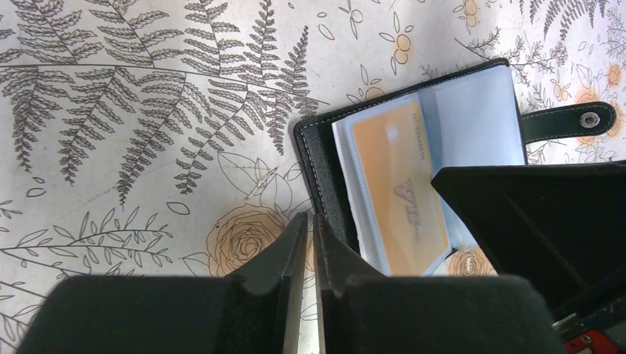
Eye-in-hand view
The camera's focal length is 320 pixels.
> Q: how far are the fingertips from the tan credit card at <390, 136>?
The gap is 2.2 inches.
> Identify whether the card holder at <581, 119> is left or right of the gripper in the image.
Right for the card holder at <581, 119>.
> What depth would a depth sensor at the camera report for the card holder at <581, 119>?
About 7.9 inches from the camera.
